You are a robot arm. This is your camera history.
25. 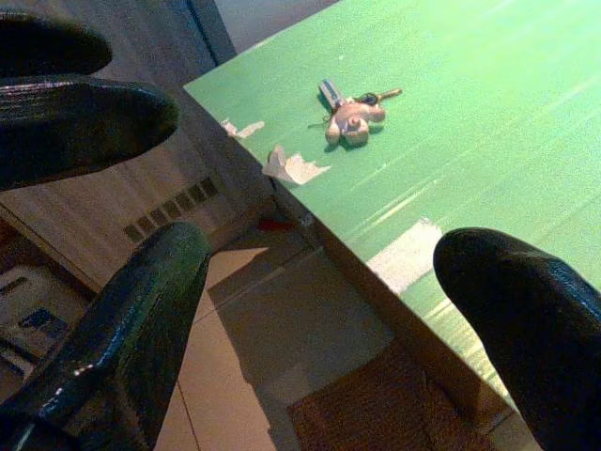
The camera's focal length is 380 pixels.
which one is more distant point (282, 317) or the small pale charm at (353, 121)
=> Point (282, 317) is the more distant one.
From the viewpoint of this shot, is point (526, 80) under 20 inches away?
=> Yes.
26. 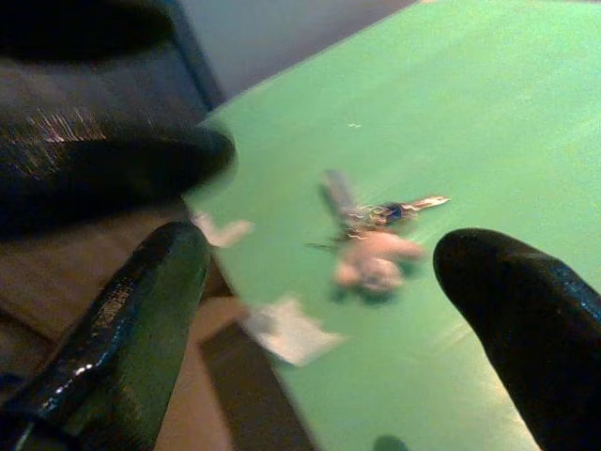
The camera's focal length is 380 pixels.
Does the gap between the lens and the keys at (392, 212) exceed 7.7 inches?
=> Yes.
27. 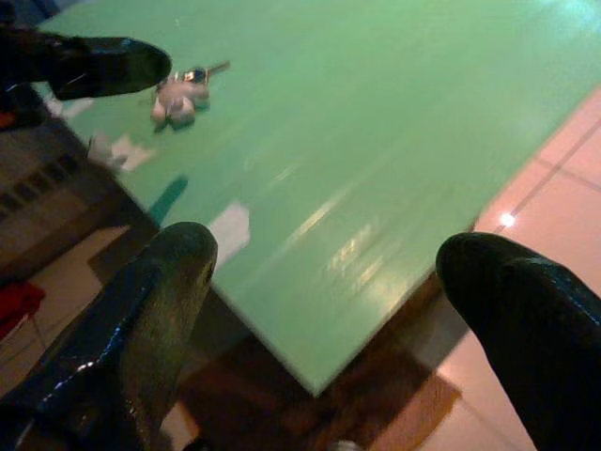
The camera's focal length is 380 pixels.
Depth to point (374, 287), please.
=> 8.8 inches.
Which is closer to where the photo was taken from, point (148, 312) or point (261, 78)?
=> Pretty sure it's point (148, 312).
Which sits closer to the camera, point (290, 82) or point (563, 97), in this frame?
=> It looks like point (563, 97) is nearer.
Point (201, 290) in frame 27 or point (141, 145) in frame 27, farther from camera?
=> Point (141, 145) in frame 27, by depth.
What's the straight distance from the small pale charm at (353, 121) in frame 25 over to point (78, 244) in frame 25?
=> They're about 27.9 inches apart.
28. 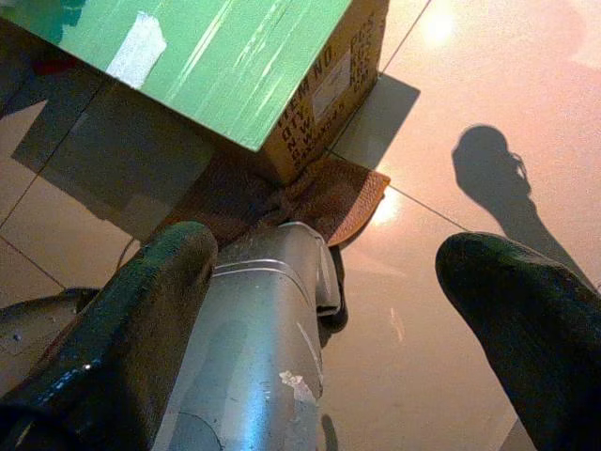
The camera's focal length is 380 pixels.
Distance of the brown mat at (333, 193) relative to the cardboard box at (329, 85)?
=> Somewhere around 10.8 inches.
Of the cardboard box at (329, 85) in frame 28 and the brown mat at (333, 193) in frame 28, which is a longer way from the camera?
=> The brown mat, by depth.
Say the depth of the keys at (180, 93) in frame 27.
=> Roughly 13.5 inches from the viewpoint.
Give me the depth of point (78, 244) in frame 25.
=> About 31.3 inches.
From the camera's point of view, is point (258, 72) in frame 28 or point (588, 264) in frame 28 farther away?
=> The more distant is point (588, 264) in frame 28.
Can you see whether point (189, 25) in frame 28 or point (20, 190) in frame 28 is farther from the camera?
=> Looks like point (20, 190) in frame 28.
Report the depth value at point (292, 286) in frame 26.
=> Estimated at 9.6 inches.
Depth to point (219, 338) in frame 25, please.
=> 32.4 inches from the camera.
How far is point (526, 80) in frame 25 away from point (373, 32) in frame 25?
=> 9.1 inches or so.
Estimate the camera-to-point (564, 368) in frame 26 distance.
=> Close to 2.5 inches.
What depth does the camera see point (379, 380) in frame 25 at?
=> The depth is 26.3 inches.
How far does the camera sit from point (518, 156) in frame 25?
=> Its depth is about 10.9 inches.
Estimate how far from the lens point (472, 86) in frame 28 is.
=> 28.2 inches, roughly.
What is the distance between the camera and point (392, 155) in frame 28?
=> That's 27.9 inches.
